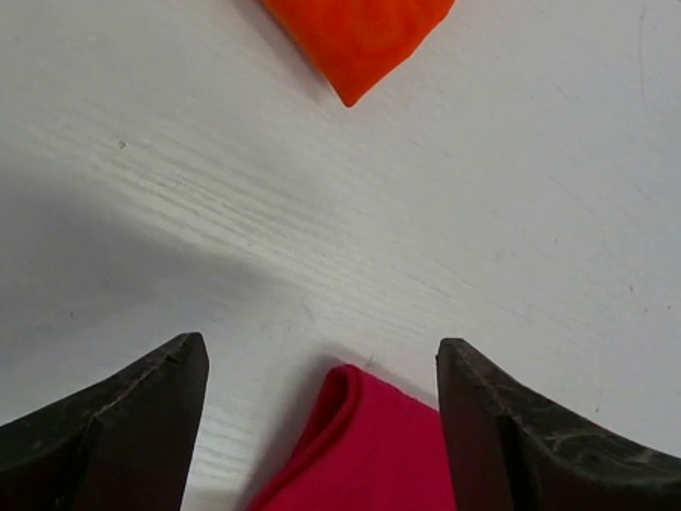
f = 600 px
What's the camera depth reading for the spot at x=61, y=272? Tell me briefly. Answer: Approximately 15.3 cm.
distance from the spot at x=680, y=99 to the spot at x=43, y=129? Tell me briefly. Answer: About 27.0 cm, straight-line.
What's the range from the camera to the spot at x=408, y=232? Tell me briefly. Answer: Approximately 20.9 cm.
